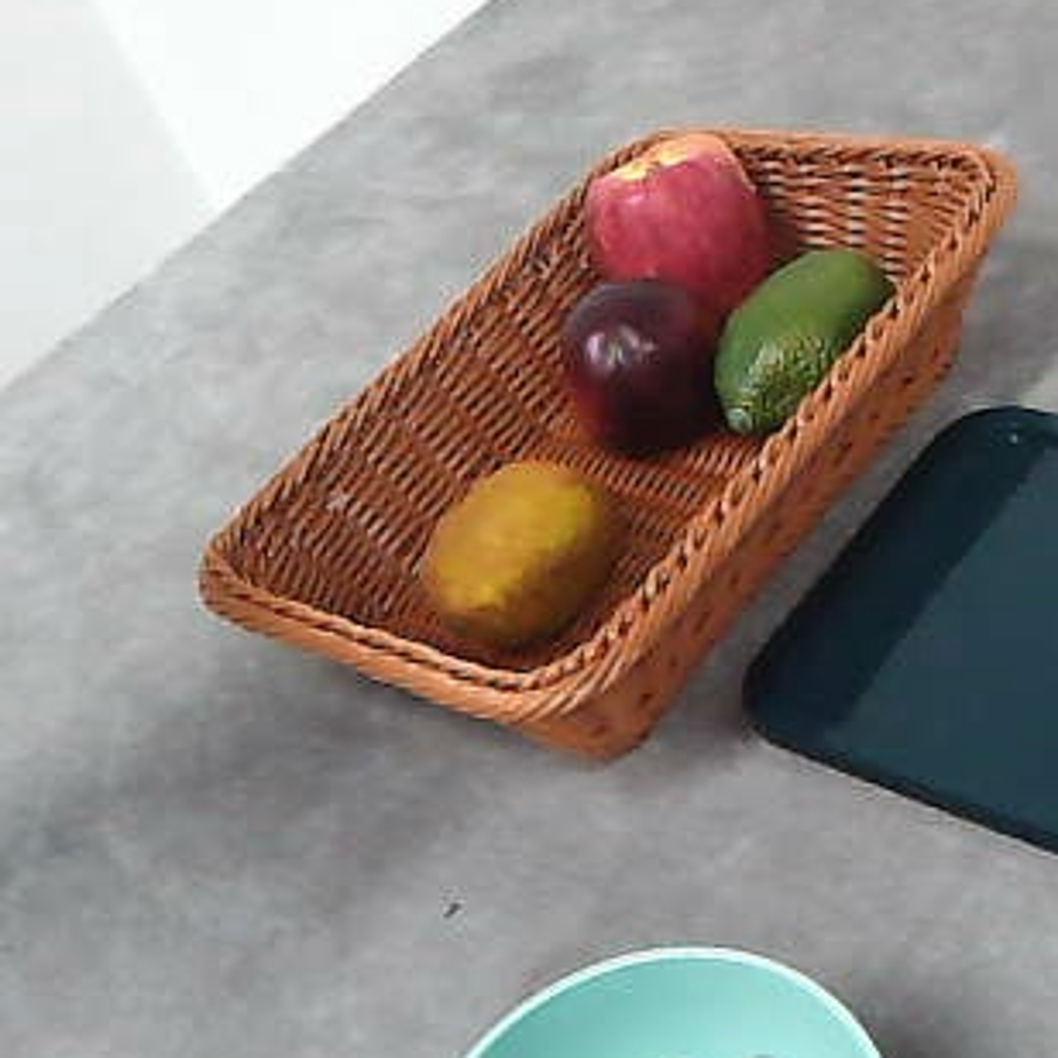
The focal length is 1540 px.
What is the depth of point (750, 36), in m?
0.825
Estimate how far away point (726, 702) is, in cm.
51.0
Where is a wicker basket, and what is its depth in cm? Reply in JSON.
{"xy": [317, 558], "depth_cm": 56.6}
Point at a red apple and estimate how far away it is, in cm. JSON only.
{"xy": [674, 214], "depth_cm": 58.1}
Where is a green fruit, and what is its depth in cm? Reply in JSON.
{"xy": [798, 321], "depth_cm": 53.5}
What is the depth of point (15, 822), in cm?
57.5
